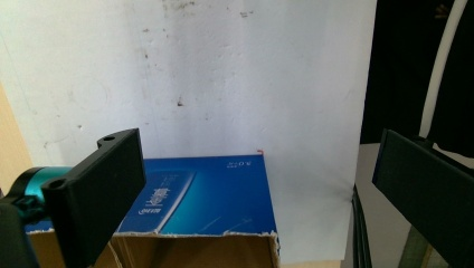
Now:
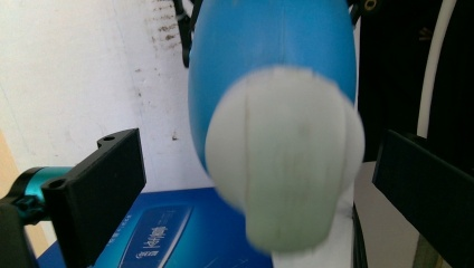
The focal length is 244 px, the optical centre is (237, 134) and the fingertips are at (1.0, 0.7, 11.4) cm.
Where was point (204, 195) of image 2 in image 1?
[208, 163]
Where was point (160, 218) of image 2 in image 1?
[162, 181]
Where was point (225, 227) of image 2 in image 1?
[228, 191]
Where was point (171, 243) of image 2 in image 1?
[174, 203]
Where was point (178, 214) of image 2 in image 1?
[180, 178]
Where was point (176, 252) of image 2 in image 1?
[178, 211]
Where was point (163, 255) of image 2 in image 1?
[166, 212]
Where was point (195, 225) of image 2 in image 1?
[198, 188]
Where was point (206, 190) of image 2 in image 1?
[210, 159]
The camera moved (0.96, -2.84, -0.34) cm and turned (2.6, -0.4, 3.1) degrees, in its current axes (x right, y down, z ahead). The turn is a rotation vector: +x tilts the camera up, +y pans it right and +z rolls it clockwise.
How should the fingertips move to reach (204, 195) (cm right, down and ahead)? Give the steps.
Match in image 1: (208, 163)
Lens distortion: small
Corrected for the turn = (208, 163) rotated by (-2.6, 0.4, -3.1) degrees = (211, 176)
Parallax in y = 176 - 195 = -19 px
Pixels from centre = 176 - 134 = 42 px
Depth = (focal length × move down - pixels from centre × move ahead) / parallax = (244 × (-2.84) - 42 × (-0.34)) / (-19) = (-692.96 - (-14.28)) / (-19) = -678.68 / (-19) = 35.7 cm
Right of the camera ≈ -4.9 cm
Down from the camera ≈ 9.1 cm
Offset = (right, down, depth) - fingertips = (-4.9, 9.1, 35.7) - (1.0, 0.7, 11.4) = (-5.9, 8.4, 24.3) cm
Between the fingers? no
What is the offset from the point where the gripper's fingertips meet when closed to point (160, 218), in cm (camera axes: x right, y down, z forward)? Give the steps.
Match in image 1: (162, 181)
Lens distortion: small
Corrected for the turn = (162, 181) rotated by (-2.6, 0.4, -3.1) degrees = (166, 196)
Parallax in y = 196 - 218 = -22 px
Pixels from centre = 196 - 134 = 62 px
Depth = (focal length × move down - pixels from centre × move ahead) / parallax = (244 × (-2.84) - 62 × (-0.34)) / (-22) = (-692.96 - (-21.08)) / (-22) = -671.88 / (-22) = 30.5 cm
Right of the camera = (x - centre x) × depth / focal length = (160 - 237) × 30.5 / 244 = -9.6 cm
Down from the camera = (y - centre y) × depth / focal length = (218 - 134) × 30.5 / 244 = 10.5 cm
Offset = (right, down, depth) - fingertips = (-9.6, 10.5, 30.5) - (1.0, 0.7, 11.4) = (-10.6, 9.8, 19.1) cm
Between the fingers? no
